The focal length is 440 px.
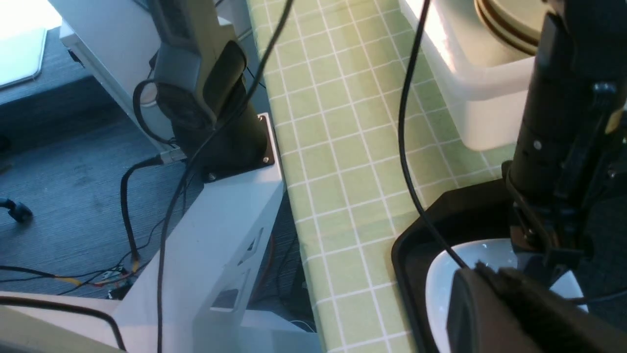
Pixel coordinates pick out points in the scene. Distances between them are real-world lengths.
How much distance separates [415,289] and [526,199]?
0.156m

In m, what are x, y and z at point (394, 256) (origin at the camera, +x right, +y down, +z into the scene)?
(0.072, 0.072, 0.442)

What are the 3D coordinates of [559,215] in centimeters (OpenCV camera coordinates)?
(16.3, 2.2, 30.7)

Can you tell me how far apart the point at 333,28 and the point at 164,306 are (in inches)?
17.50

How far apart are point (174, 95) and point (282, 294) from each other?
2.874 ft

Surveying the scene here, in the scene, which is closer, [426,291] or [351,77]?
[426,291]

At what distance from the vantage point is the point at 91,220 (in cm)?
145.7

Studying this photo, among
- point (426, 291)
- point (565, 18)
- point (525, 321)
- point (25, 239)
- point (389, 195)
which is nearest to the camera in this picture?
point (525, 321)

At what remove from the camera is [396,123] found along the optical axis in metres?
0.538

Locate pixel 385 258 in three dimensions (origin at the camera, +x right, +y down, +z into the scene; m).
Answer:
(0.066, 0.076, 0.459)

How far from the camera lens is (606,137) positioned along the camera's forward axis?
276 mm

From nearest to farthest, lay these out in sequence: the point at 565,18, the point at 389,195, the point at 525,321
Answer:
the point at 525,321
the point at 565,18
the point at 389,195

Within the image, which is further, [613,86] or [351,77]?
[351,77]

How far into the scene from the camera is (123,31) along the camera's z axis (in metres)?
1.048

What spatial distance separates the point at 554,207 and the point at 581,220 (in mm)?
19

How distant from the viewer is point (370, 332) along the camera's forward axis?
0.425 m

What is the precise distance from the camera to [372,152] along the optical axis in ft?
1.721

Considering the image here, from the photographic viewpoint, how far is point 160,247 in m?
0.569

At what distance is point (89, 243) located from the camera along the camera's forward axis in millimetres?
1413

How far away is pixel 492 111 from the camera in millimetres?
425

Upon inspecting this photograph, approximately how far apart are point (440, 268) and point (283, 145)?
0.246 meters

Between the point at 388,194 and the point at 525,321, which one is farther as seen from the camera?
the point at 388,194

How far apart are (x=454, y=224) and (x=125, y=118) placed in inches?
59.97
